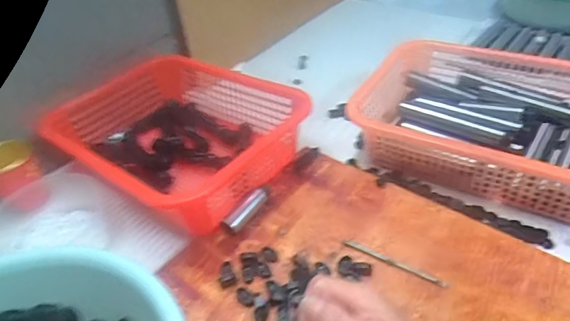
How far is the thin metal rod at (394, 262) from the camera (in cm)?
45.0
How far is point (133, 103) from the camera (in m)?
0.56
